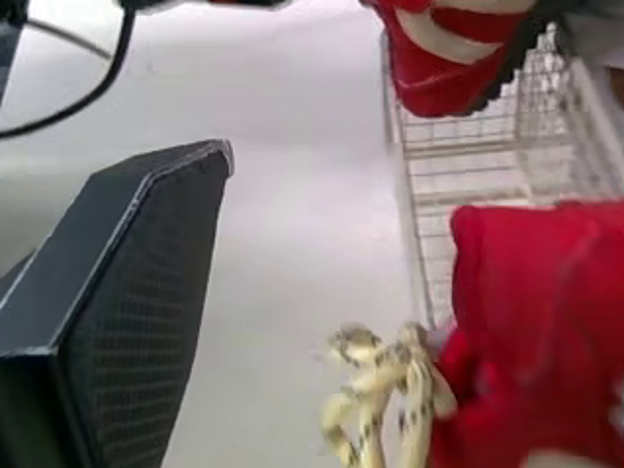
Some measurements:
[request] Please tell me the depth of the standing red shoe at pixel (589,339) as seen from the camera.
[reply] 5.9 in
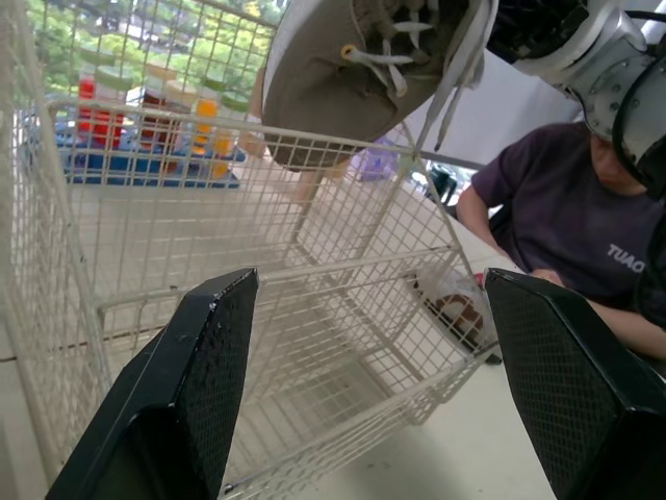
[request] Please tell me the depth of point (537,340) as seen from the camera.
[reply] 3.1 in
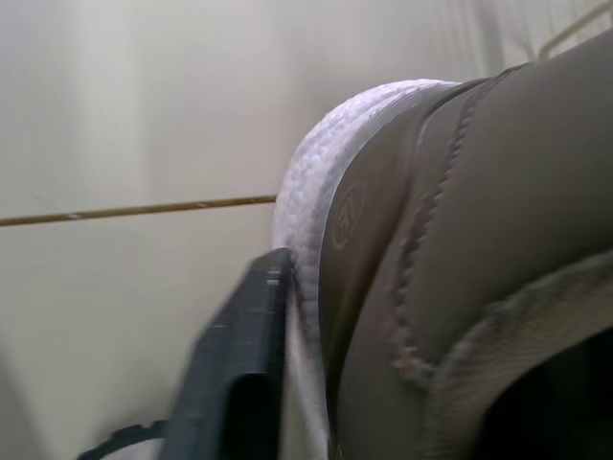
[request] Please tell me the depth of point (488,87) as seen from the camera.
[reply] 2.4 in
